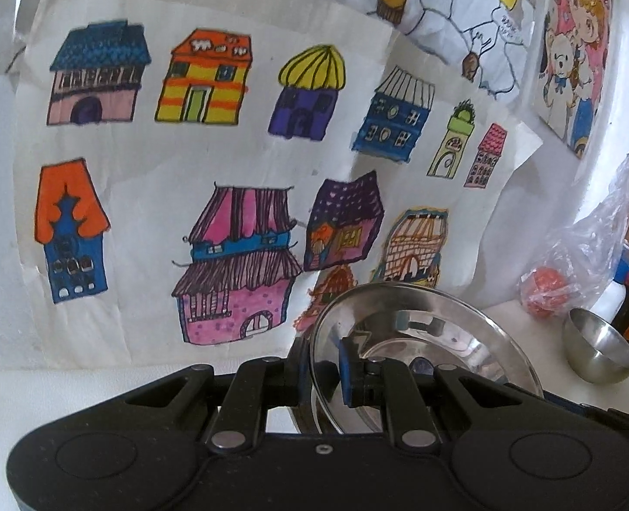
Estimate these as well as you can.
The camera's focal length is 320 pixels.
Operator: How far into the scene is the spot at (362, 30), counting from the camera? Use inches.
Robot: 5.7 in from the camera.
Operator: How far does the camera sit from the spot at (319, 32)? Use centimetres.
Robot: 13.7 cm, roughly.
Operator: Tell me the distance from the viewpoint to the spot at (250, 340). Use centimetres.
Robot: About 22.2 cm from the camera.
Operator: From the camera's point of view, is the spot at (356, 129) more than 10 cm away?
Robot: Yes.
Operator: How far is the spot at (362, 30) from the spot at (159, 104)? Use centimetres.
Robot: Roughly 11.1 cm.
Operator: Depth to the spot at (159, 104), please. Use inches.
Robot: The depth is 4.9 in.
